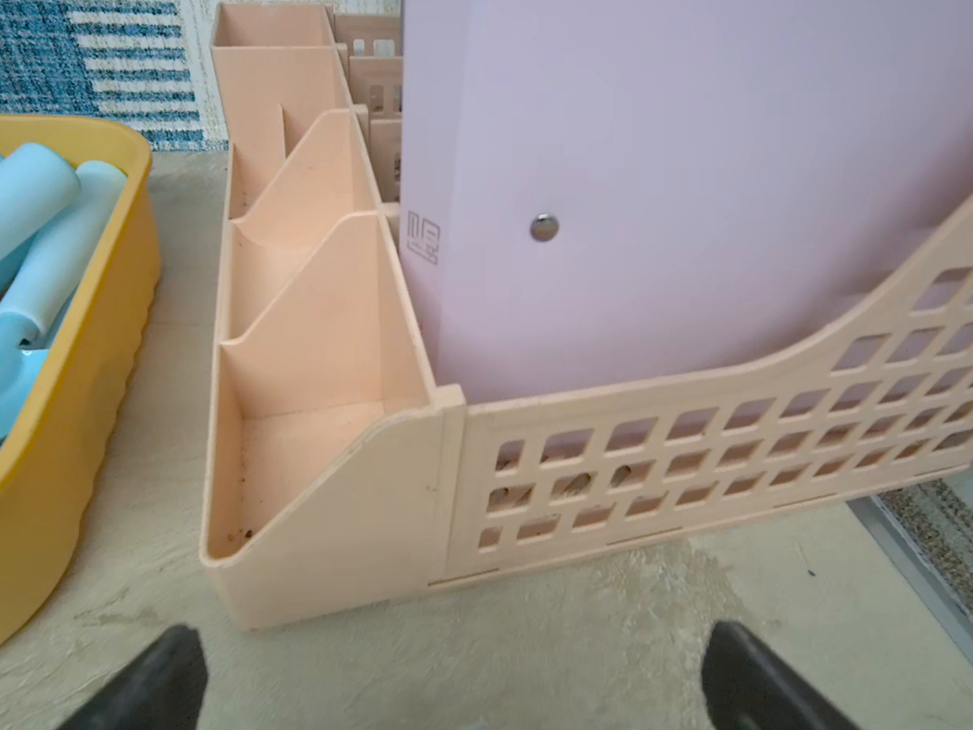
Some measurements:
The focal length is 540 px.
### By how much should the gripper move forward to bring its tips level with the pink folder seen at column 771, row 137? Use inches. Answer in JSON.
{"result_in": 3.6}

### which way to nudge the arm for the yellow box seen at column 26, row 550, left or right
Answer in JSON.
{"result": "left"}

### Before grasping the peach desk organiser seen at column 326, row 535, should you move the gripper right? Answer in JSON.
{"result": false}

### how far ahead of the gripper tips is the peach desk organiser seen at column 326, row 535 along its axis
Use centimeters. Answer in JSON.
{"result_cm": 5.0}

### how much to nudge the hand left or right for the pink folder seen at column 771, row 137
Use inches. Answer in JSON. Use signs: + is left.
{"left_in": -3.3}

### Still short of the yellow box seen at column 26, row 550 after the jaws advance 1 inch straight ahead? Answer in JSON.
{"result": true}

